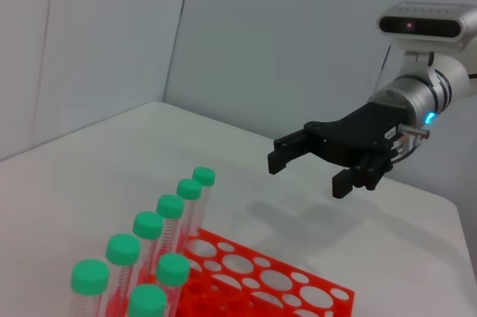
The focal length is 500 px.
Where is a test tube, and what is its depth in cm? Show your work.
Position in the image: (89, 276)
Edges: (71, 287), (106, 288)
Apparent size = √((106 − 71)² + (288 − 287)²) = 35 px
Actual size ≈ 1.9 cm
Distance from the camera = focal length × actual size / apparent size = 500 × 1.9 / 35 = 27.1 cm
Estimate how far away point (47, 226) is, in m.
0.514
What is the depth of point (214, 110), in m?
1.008
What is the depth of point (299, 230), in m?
0.639
